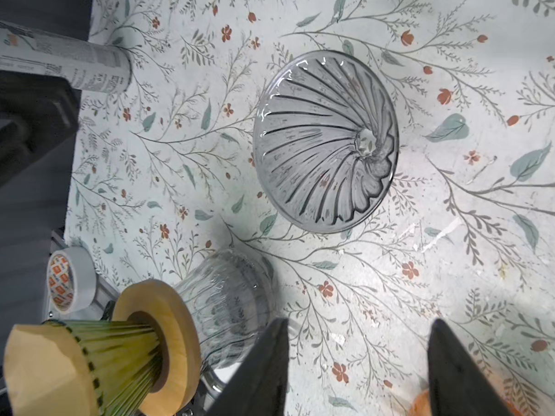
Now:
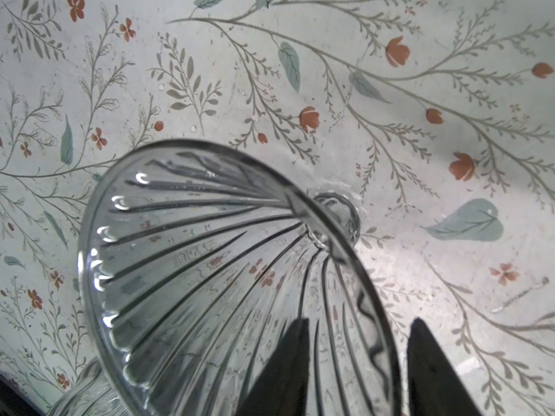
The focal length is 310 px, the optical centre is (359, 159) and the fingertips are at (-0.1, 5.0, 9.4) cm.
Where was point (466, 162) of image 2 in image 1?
[446, 93]
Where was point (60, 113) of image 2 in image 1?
[206, 97]
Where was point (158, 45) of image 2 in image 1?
[273, 49]
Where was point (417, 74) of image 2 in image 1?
[418, 48]
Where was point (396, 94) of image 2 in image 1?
[407, 60]
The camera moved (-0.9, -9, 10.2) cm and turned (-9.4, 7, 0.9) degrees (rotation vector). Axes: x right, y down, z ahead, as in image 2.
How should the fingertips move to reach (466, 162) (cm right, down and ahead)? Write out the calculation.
Match in image 1: (446, 93)
Lens distortion: small
Corrected for the turn = (446, 93) rotated by (9.4, -7, -0.9) degrees = (408, 39)
Shift in y = 39 - 162 = -123 px
Pixels from centre = 39 - 159 = -120 px
Depth = (focal length * move down - pixels from centre * move ahead) / shift = (310 * (-9) - (-120) * 10.2) / (-123) = (-2790 - (-1224)) / (-123) = -1566 / (-123) = 12.7 cm
Right of the camera = (x - centre x) * depth / focal length = (466 - 359) * 12.7 / 310 = 4.4 cm
Down from the camera = (y - centre y) * depth / focal length = (162 - 159) * 12.7 / 310 = 0.1 cm
From the fingertips = (right, down, depth) - fingertips = (4.4, 0.1, 12.7) - (-0.1, 5.0, 9.4) = (4.5, -4.9, 3.3) cm
If I closed now, would that point be between the fingertips? no
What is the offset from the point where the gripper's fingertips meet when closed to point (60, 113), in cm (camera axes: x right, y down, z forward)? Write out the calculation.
Match in image 1: (206, 97)
Lens distortion: small
Corrected for the turn = (206, 97) rotated by (9.4, -7, -0.9) degrees = (145, 38)
Shift in x = 145 - 60 = 85 px
Pixels from centre = 145 - 359 = -214 px
Depth = (focal length * move right - pixels from centre * move ahead) / shift = (310 * (-0.9) - (-214) * 10.2) / 85 = (-279 - (-2182.8)) / 85 = 1903.8 / 85 = 22.4 cm
Right of the camera ≈ -21.6 cm
Down from the camera ≈ -3.1 cm
From the fingertips = (right, down, depth) - fingertips = (-21.6, -3.1, 22.4) - (-0.1, 5.0, 9.4) = (-21.5, -8.1, 13.0) cm
If I closed now, would that point be between the fingertips? no
